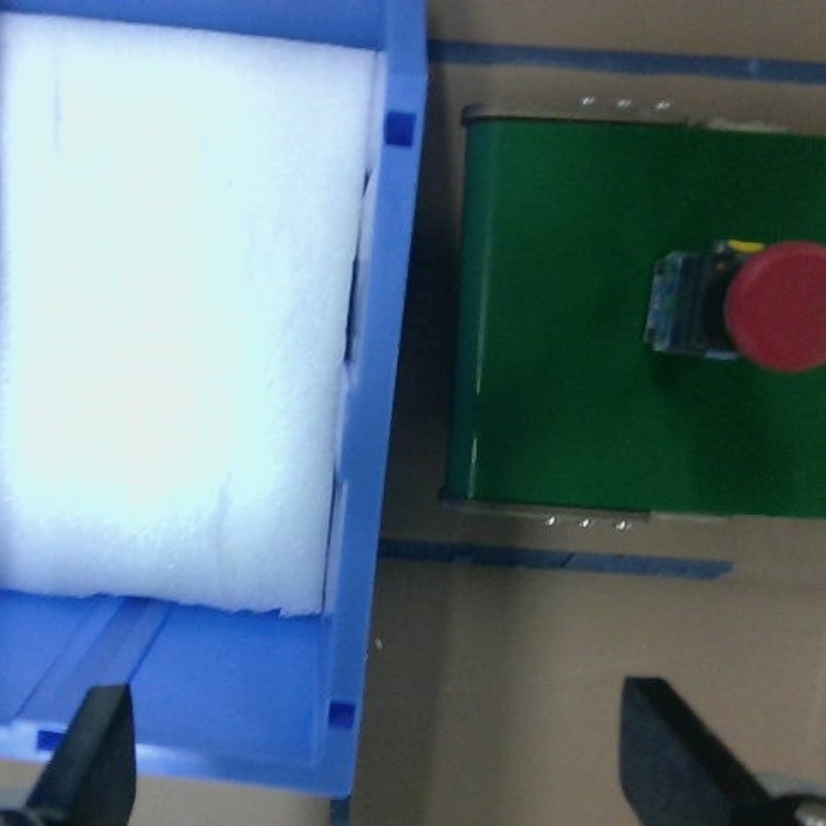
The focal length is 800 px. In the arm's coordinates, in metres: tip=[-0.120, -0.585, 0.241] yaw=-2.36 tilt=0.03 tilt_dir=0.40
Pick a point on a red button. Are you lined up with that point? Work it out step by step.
Red button: at (792, 293)
Going straight down, the gripper lands at: (358, 567)
Offset right in the image ≈ 0.123 m
Offset up in the image ≈ 0.082 m
Image right, in the arm's axes = (cos(yaw), sin(yaw)) = (cos(-2.36), sin(-2.36)) = (-0.710, -0.704)
Image up, in the arm's axes = (-sin(yaw), cos(yaw)) = (0.704, -0.710)
Move = offset right · image right + offset up · image up = 0.123 · (-0.710, -0.704) + 0.082 · (0.704, -0.710) = (-0.030, -0.145) m
Goal = tip + move = (-0.120, -0.585) + (-0.030, -0.145) = (-0.150, -0.730) m
Distance to move = √((-0.030)² + (-0.145)²) = 0.148 m
Lined up (within 0.02 m)? 0.148 ≥ 0.02, so no
